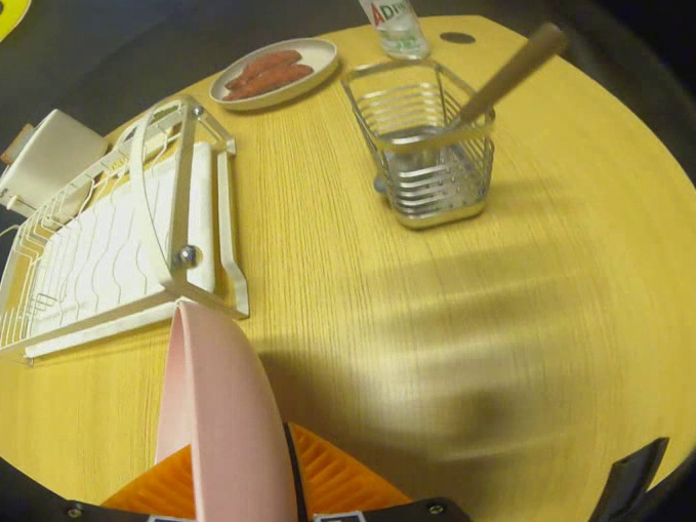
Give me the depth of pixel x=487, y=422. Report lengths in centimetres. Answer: 17.3cm
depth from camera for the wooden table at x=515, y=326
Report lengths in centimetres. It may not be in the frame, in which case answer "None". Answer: 19.8cm
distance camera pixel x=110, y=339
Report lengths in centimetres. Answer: 27.9cm
